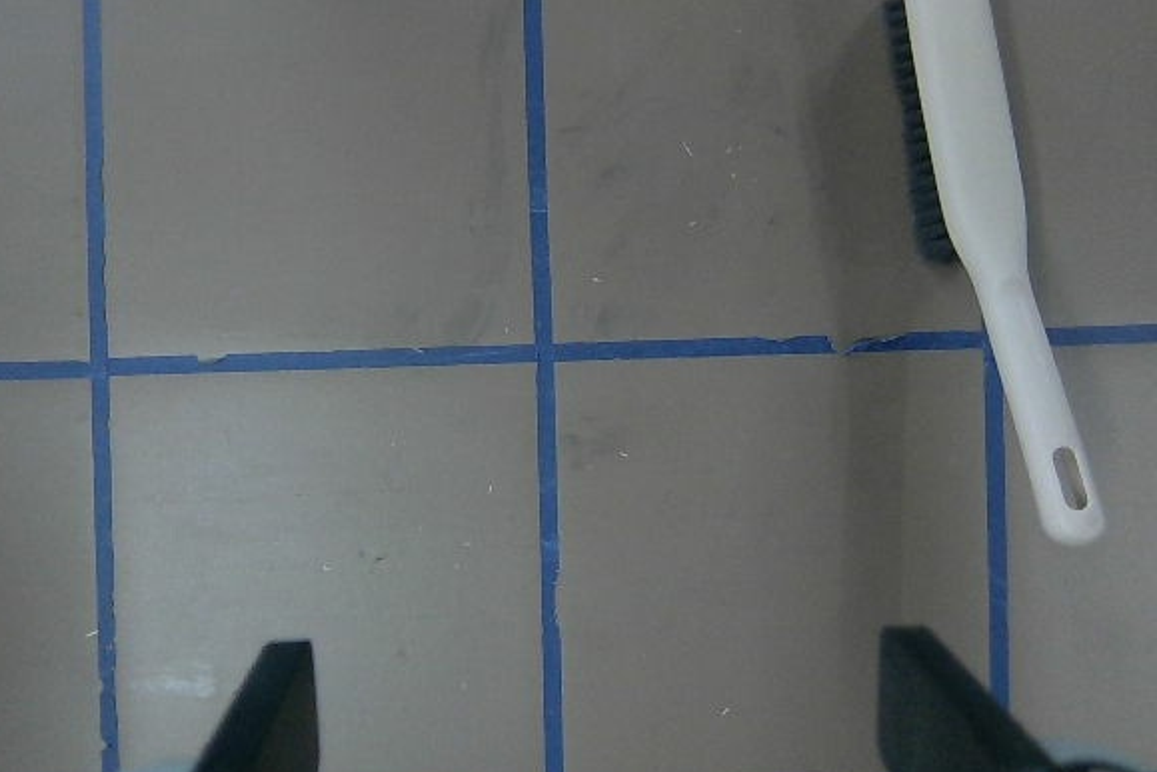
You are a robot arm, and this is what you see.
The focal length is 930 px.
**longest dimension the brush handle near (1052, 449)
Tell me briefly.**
The real-world length of the brush handle near (1052, 449) comes to approximately 120 millimetres.

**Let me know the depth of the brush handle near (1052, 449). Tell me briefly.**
The distance from the camera to the brush handle near (1052, 449) is 409 millimetres.

